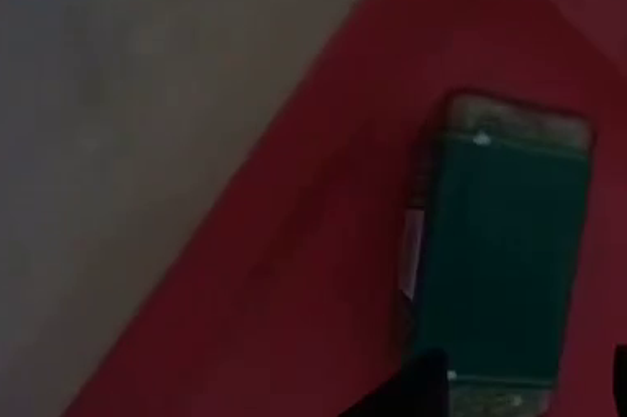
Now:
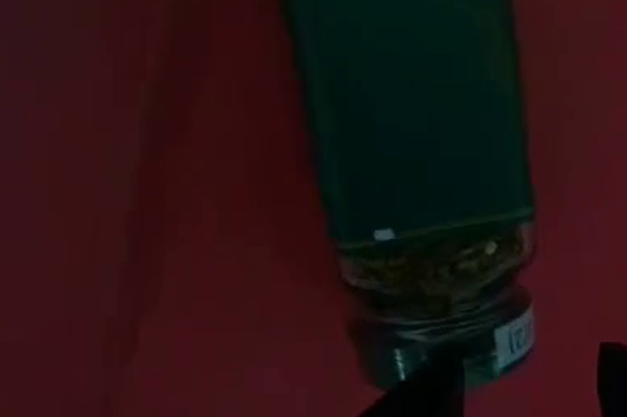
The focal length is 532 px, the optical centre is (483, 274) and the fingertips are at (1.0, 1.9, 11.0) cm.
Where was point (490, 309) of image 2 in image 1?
out of view
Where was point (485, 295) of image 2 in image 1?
out of view
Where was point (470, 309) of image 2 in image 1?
out of view
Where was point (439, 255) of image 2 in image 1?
[479, 397]
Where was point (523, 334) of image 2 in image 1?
out of view
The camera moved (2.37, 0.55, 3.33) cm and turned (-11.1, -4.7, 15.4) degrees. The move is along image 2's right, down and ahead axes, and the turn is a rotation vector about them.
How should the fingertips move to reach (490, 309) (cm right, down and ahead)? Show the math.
Same point in image 1: out of view, so can't triangulate
Estimated depth ≈ 10.8 cm
Right of the camera = (x - centre x) * depth / focal length = (490 - 483) * 10.8 / 532 = 0.1 cm
Down from the camera = (y - centre y) * depth / focal length = (309 - 274) * 10.8 / 532 = 0.7 cm
Offset = (right, down, depth) - fingertips = (0.1, 0.7, 10.8) - (1.0, 1.9, 11.0) = (-0.9, -1.2, -0.2) cm
Between the fingers? maybe
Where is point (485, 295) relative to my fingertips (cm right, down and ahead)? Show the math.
Same point in image 1: out of view, so can't triangulate
Estimated depth ≈ 10.7 cm
Right of the camera = (x - centre x) * depth / focal length = (485 - 483) * 10.7 / 532 = 0.0 cm
Down from the camera = (y - centre y) * depth / focal length = (295 - 274) * 10.7 / 532 = 0.4 cm
Offset = (right, down, depth) - fingertips = (0.0, 0.4, 10.7) - (1.0, 1.9, 11.0) = (-1.0, -1.5, -0.3) cm
Between the fingers? maybe
